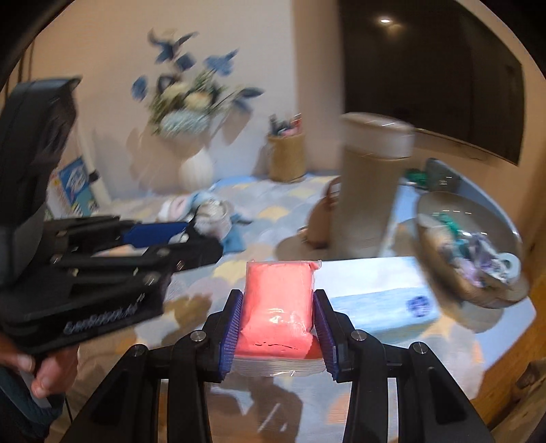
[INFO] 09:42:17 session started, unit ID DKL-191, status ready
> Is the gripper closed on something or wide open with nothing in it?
Closed around a pink wrapped item
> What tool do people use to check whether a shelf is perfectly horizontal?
A spirit level
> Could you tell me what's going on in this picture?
A black gripper holds a plastic-wrapped coral-pink item over a table with a patterned covering, where a tall grey cylinder, a bowl of small items and a white vase of flowers also stand.
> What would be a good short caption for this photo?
Gripper holding a pink wrapped pack
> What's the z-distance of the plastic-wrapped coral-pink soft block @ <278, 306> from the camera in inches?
4.1 inches
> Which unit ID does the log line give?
DKL-191
